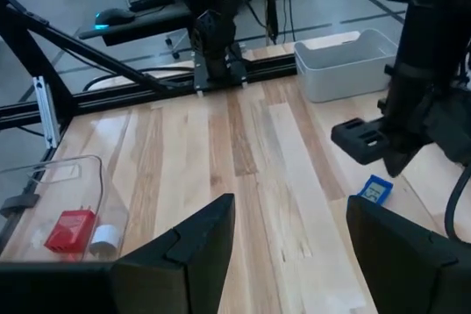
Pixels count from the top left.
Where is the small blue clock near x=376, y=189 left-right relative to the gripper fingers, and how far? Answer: 15.4 cm right
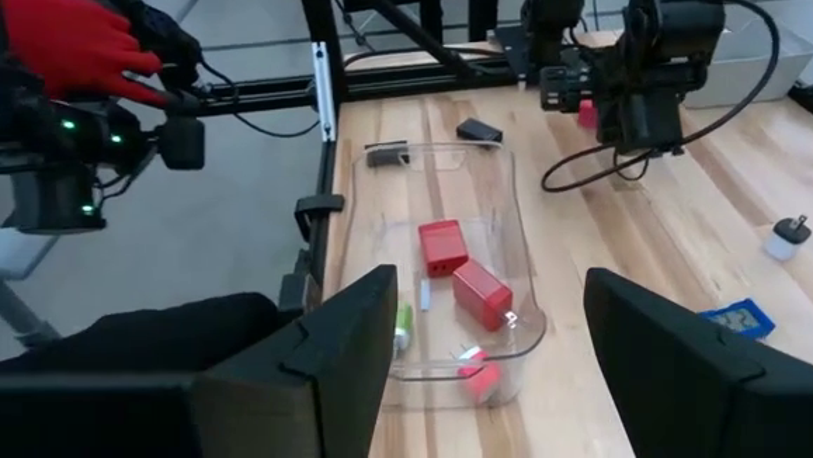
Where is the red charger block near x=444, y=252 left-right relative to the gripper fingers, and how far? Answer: 1.6 cm left
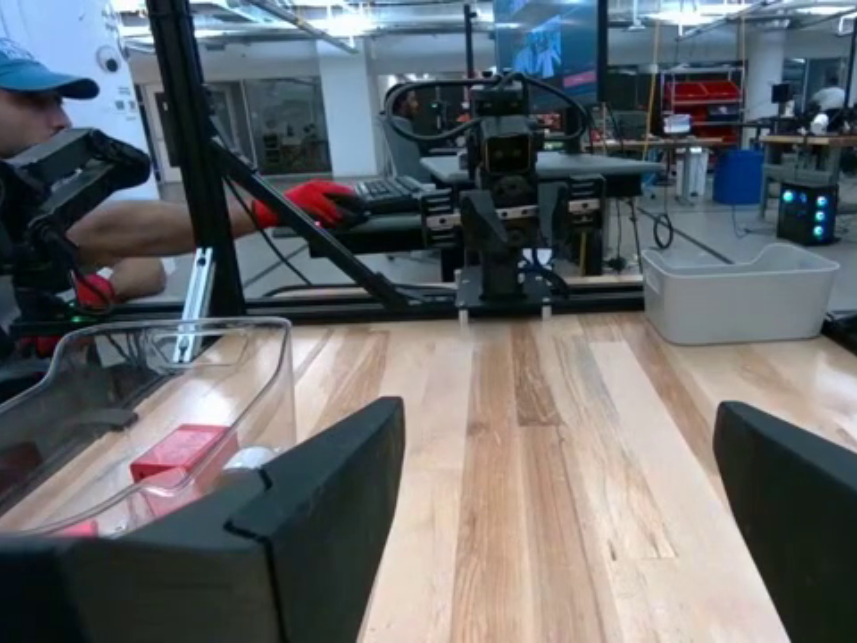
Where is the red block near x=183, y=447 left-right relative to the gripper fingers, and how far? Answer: 24.2 cm left
